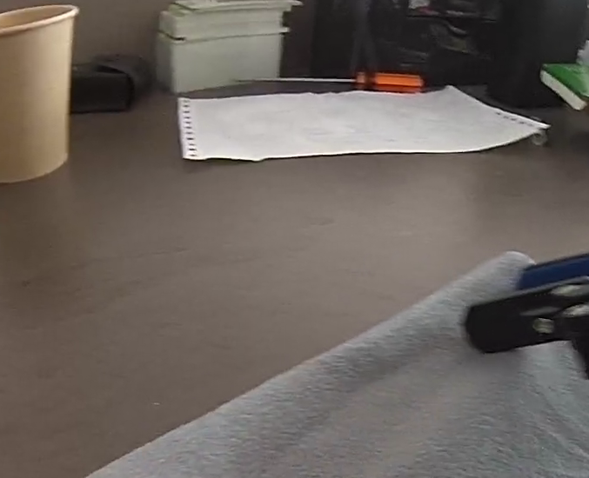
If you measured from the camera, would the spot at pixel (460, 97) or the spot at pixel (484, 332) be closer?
spot at pixel (484, 332)

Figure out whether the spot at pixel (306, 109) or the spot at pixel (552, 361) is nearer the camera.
spot at pixel (552, 361)

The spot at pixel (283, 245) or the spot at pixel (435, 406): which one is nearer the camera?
spot at pixel (435, 406)

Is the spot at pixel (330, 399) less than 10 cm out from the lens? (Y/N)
N

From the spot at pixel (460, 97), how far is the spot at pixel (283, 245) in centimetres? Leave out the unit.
28.0

